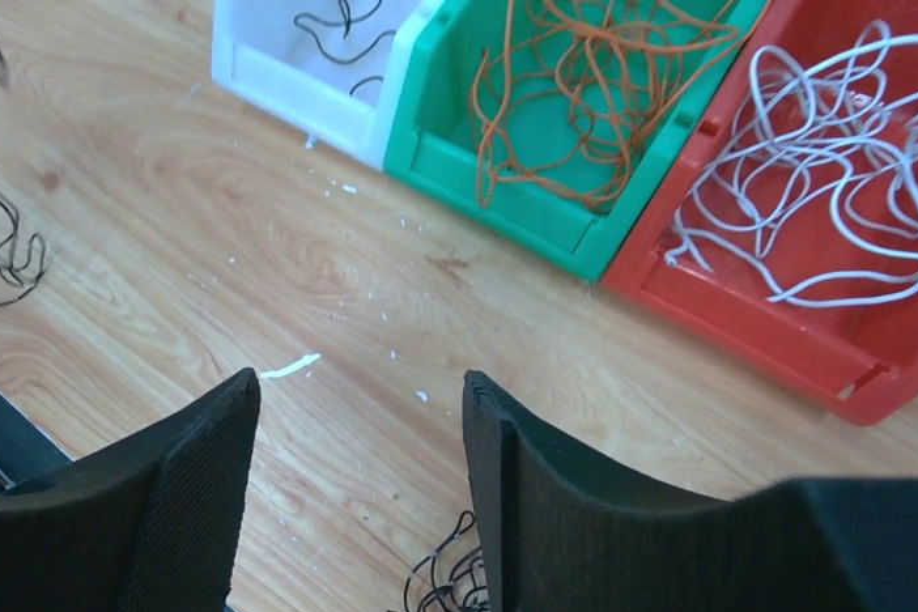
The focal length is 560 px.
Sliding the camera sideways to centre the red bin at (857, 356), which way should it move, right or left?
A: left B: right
B

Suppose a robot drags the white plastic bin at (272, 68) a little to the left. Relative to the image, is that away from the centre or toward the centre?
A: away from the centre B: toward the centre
A

